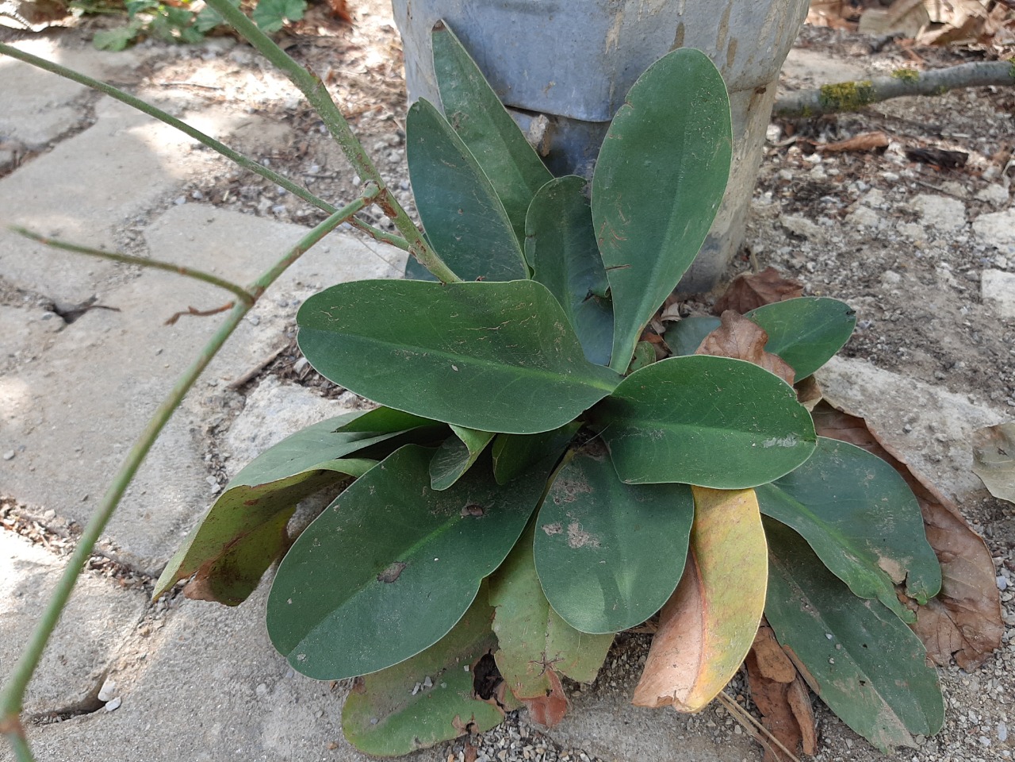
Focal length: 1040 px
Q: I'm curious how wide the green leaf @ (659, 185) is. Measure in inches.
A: 2.4 inches.
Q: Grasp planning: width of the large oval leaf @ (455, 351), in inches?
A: 2.2 inches.
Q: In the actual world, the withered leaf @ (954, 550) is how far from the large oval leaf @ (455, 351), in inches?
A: 9.6 inches.
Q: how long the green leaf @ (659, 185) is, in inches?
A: 6.1 inches.
